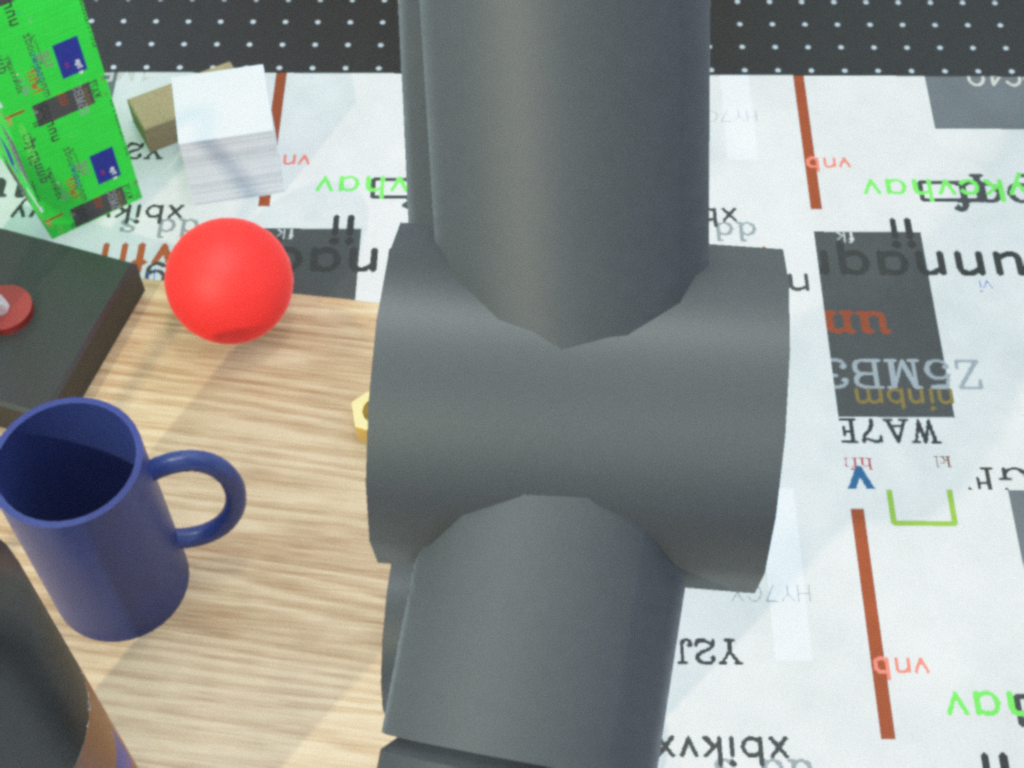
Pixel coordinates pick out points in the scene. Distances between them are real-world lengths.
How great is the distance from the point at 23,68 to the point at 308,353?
8.00 inches

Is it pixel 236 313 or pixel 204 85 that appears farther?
pixel 204 85

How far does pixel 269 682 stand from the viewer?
2.325 feet

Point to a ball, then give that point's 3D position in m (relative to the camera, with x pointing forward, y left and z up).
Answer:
(228,280), at (0.767, 0.143, 0.052)

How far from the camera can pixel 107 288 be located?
806 millimetres

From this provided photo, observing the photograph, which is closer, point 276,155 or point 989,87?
point 276,155

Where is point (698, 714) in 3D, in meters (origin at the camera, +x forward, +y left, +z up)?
(0.700, -0.086, -0.152)

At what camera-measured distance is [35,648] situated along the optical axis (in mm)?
476

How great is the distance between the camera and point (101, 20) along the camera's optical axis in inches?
86.87

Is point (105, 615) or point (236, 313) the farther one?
point (236, 313)

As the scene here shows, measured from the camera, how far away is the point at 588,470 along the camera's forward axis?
0.900ft

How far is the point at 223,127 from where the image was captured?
0.838 m

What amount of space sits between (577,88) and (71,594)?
494 mm

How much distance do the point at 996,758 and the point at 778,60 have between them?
160.6 centimetres

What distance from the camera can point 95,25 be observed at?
2201 millimetres

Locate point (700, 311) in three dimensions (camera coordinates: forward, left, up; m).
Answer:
(0.277, -0.034, 0.013)

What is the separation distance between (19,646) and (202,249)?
340 mm

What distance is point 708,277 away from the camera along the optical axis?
0.282 meters
